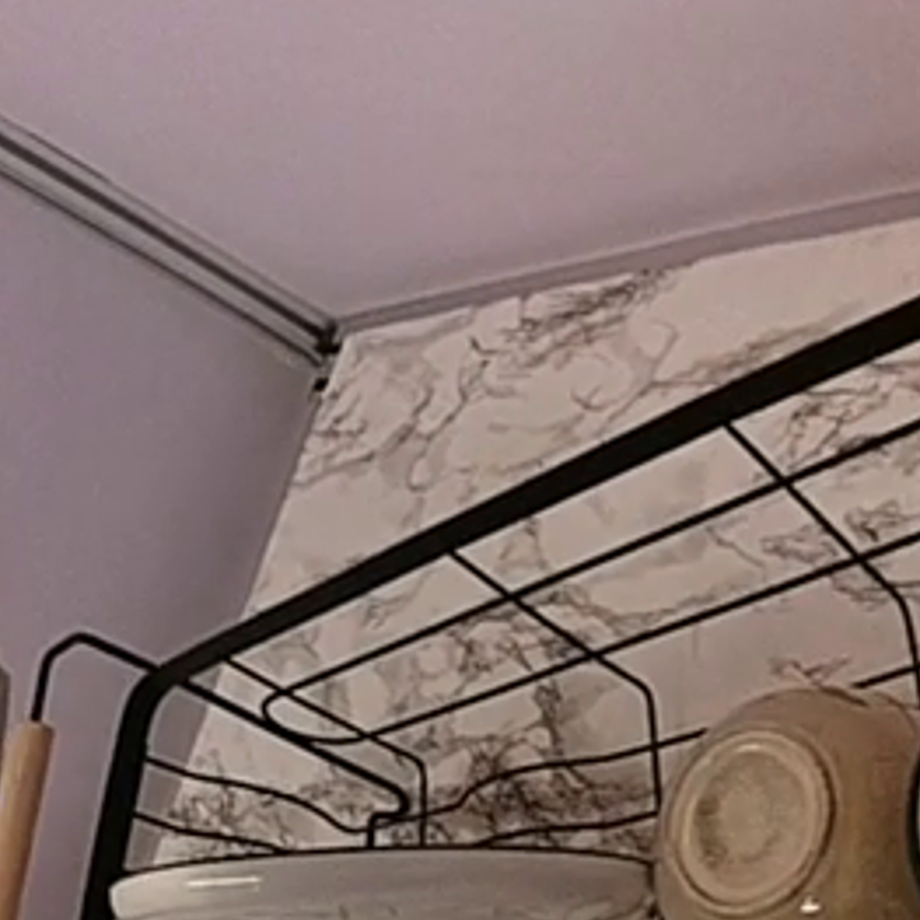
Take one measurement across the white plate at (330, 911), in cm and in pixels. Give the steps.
Physical size ≈ 17.7 cm
Edges: (117, 911), (634, 911)
Size in the image = 634 − 117 = 517 px
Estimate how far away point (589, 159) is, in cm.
58.5
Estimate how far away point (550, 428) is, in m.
0.63
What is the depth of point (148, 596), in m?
0.84
